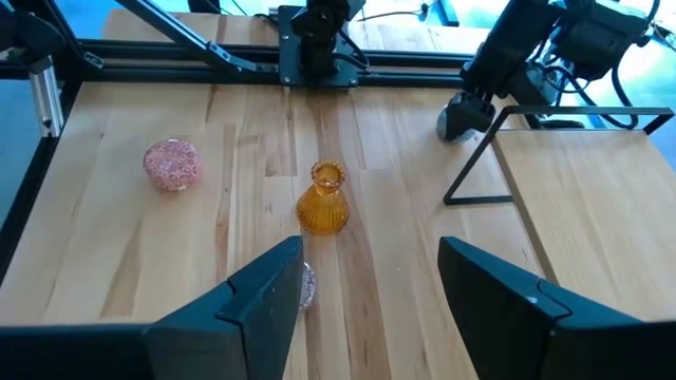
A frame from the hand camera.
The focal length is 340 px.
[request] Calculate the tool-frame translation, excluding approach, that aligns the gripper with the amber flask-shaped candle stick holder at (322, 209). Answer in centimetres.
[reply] left 3.8; down 11.4
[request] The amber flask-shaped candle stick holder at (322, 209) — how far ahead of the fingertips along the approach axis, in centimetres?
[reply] 28.8
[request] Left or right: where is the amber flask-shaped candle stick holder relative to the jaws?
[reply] left
